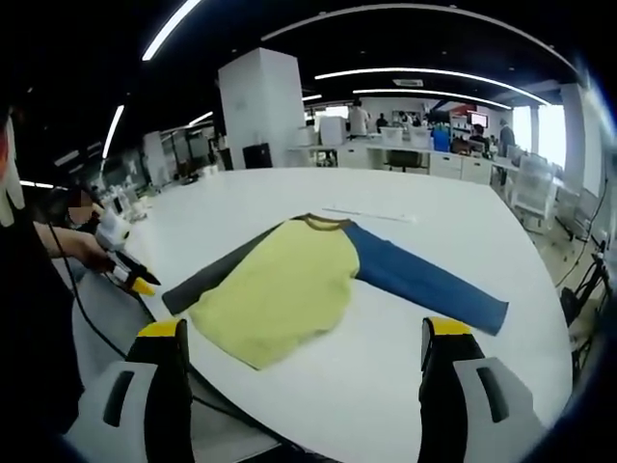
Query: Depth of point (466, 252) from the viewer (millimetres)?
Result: The camera is 372 millimetres from point (466, 252).
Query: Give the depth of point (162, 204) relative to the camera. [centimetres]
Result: Around 110.1 centimetres.
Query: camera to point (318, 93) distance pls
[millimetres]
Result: I'd estimate 5524 millimetres.
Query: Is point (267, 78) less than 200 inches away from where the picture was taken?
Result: yes
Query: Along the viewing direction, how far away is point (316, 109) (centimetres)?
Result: The depth is 547.4 centimetres.
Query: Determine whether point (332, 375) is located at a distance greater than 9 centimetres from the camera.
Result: yes
